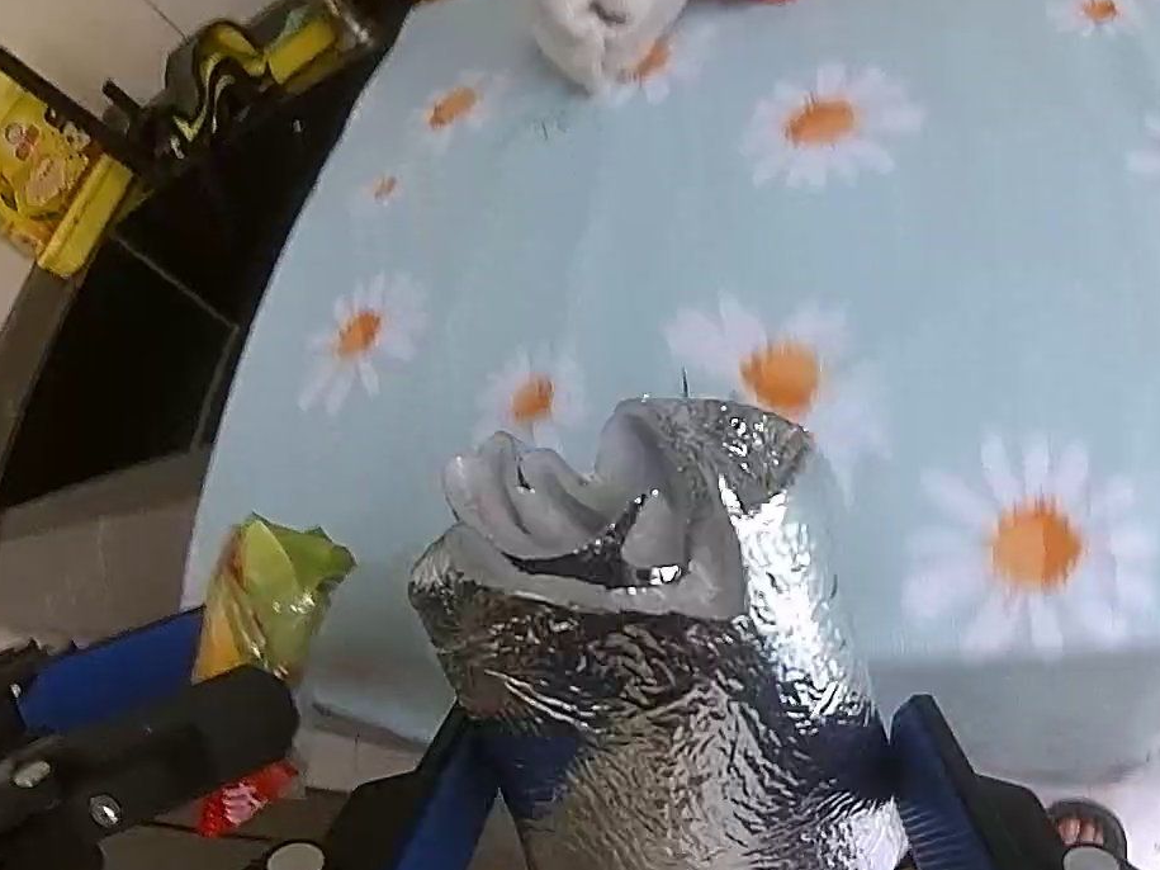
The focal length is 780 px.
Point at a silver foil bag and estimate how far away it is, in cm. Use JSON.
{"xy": [637, 629], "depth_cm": 8.2}
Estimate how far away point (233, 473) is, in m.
0.279
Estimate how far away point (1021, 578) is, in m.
0.154
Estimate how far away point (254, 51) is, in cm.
46.1
